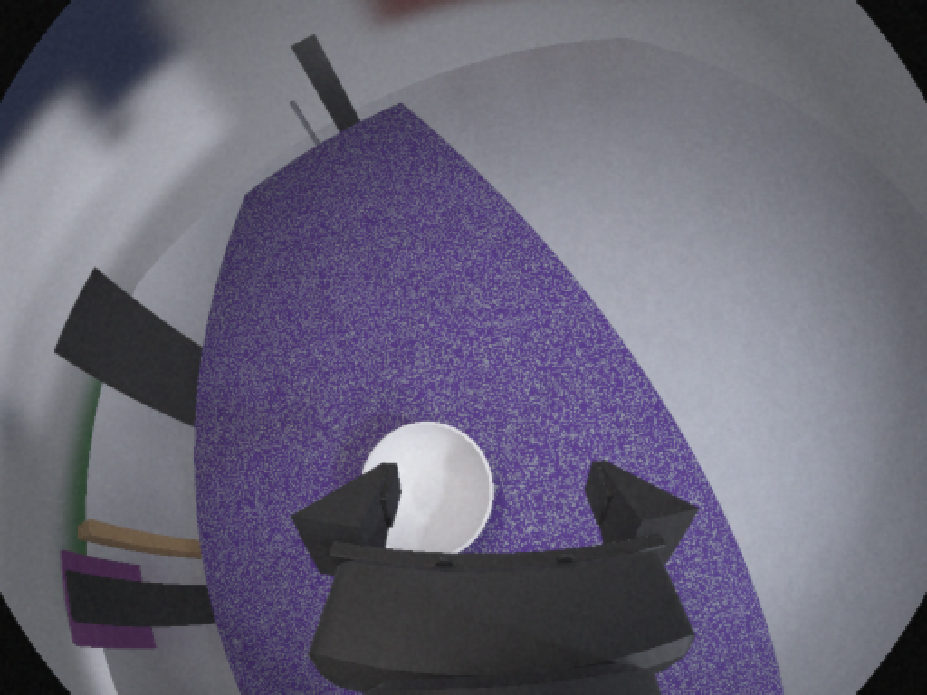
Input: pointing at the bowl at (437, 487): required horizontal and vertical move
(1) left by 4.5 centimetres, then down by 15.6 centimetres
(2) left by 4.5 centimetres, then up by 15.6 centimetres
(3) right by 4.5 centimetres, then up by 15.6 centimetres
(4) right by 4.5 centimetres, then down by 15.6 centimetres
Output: (1) left by 4.5 centimetres, then down by 15.6 centimetres
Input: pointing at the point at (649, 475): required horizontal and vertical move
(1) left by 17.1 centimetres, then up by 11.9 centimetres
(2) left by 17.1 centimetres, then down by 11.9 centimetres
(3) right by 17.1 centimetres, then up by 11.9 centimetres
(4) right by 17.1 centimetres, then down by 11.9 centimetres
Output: (4) right by 17.1 centimetres, then down by 11.9 centimetres
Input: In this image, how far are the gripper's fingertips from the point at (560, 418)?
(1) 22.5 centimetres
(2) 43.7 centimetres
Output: (1) 22.5 centimetres
